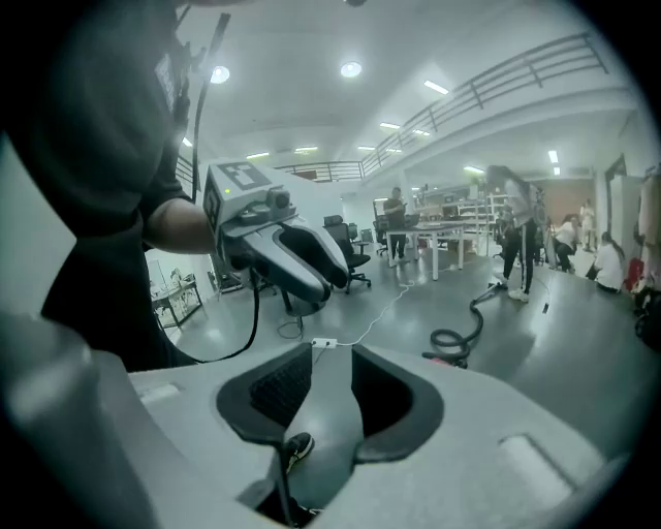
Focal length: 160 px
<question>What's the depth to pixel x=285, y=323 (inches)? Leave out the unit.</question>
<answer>60.3</answer>
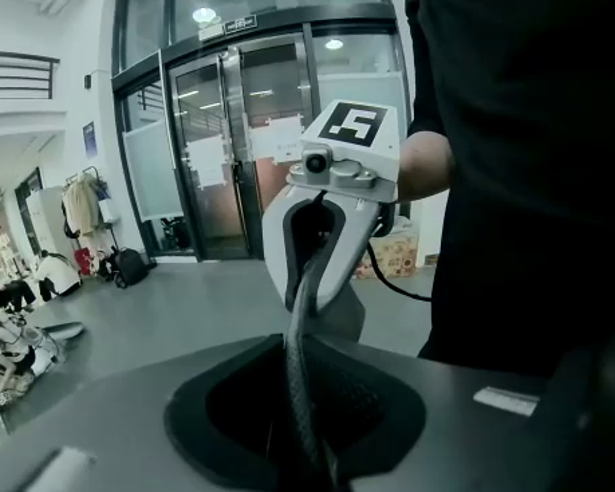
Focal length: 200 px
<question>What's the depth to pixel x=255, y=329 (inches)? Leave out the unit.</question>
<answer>50.9</answer>
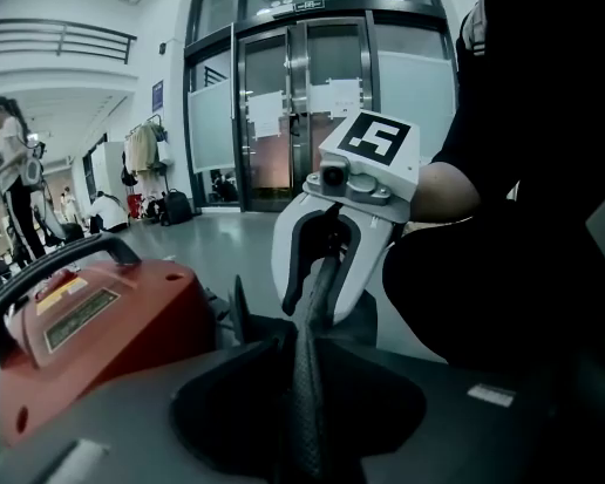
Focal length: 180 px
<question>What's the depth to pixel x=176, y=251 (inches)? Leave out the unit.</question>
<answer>45.3</answer>
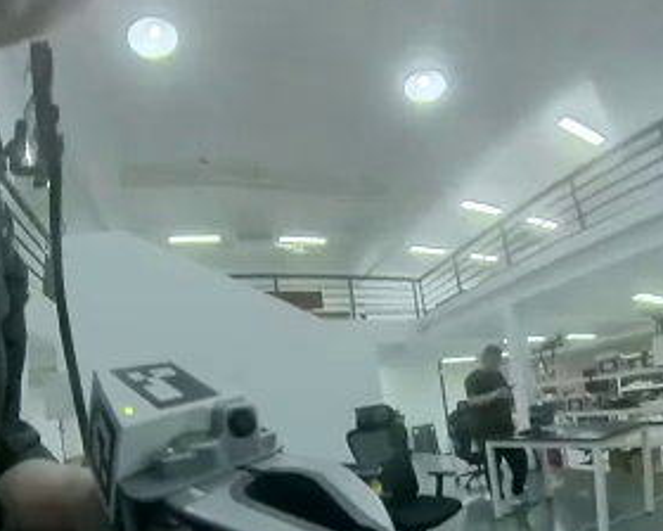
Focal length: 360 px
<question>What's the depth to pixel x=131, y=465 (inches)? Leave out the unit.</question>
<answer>6.5</answer>
